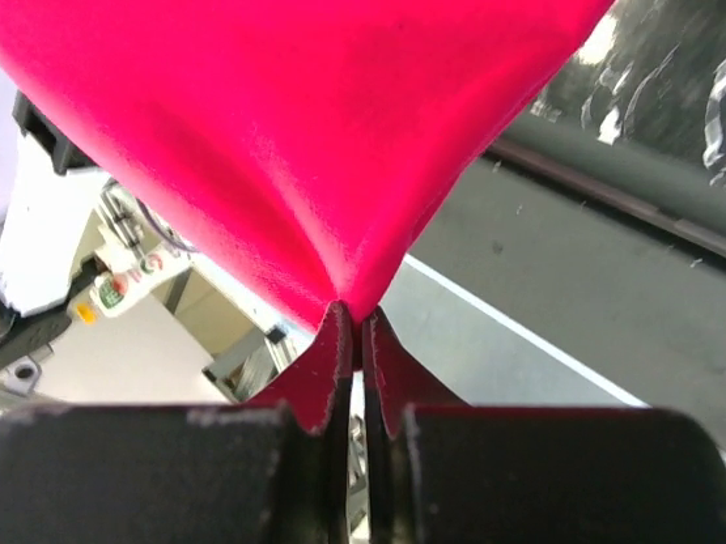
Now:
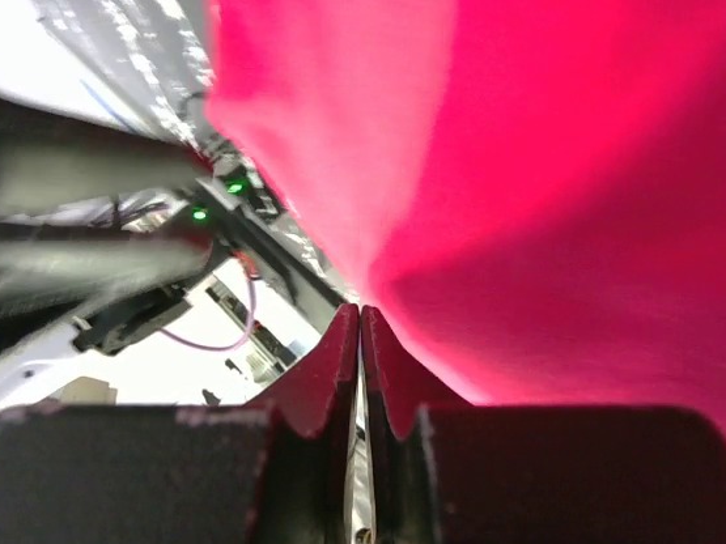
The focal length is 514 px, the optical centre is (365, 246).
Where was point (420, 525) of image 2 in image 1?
on the gripper
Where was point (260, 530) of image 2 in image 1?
on the gripper
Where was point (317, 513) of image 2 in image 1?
on the gripper
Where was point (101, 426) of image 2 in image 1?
on the gripper
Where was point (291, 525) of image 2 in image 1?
on the gripper
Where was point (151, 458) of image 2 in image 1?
on the gripper
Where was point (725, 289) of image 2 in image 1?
out of view
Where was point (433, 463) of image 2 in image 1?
on the gripper
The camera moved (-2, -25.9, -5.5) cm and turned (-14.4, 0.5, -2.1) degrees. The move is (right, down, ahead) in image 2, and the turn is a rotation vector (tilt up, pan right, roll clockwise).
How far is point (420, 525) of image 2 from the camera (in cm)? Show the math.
In image 1: it moves with the camera, so can't triangulate
Estimated depth: about 3.6 cm
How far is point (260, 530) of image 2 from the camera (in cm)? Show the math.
In image 1: it moves with the camera, so can't triangulate
Estimated depth: about 3.3 cm
